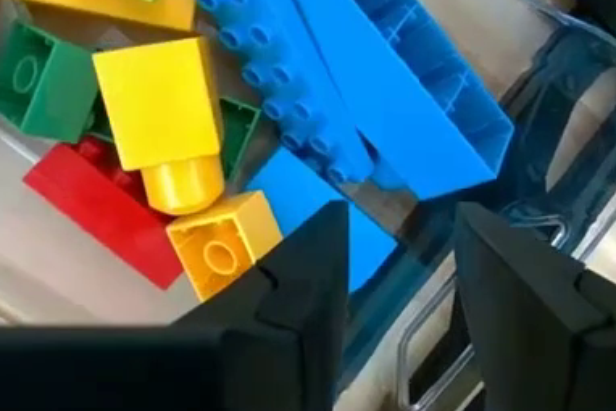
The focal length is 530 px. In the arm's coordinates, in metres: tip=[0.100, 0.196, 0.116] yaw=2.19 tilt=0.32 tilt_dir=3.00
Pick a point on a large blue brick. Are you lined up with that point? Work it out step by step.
Large blue brick: pixel (355, 105)
Spot straight below the gripper: (327, 153)
Error right in the picture ≈ 0.008 m
Error up in the picture ≈ 0.019 m
Picture right, in the arm's axes = (cos(yaw), sin(yaw)) = (cos(2.19), sin(2.19)) = (-0.580, 0.814)
Picture up, in the arm's axes = (-sin(yaw), cos(yaw)) = (-0.814, -0.580)
Move = error right * picture right + error up * picture up = 0.008 * (-0.580, 0.814) + 0.019 * (-0.814, -0.580) = (-0.020, -0.005) m
New position = tip + move = (0.100, 0.196) + (-0.020, -0.005) = (0.080, 0.191) m
Distance to move = sqrt((-0.020)^2 + (-0.005)^2) = 0.021 m
Lined up (within 0.02 m)? 0.021 >= 0.02, so no
